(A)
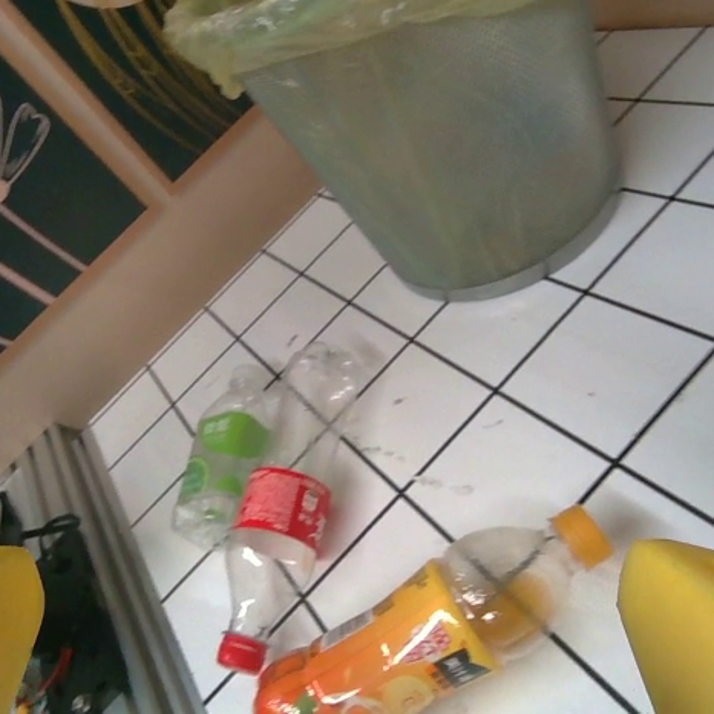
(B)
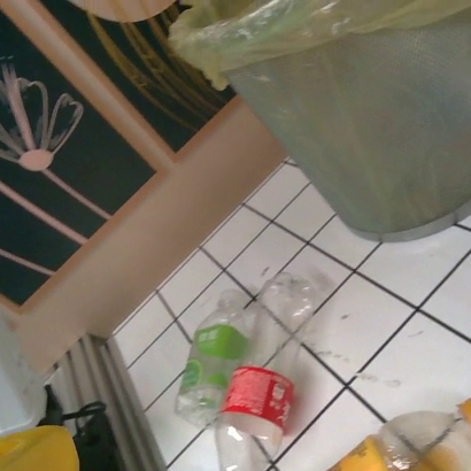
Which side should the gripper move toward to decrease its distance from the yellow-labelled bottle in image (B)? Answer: right
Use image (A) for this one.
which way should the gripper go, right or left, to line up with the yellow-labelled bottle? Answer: right
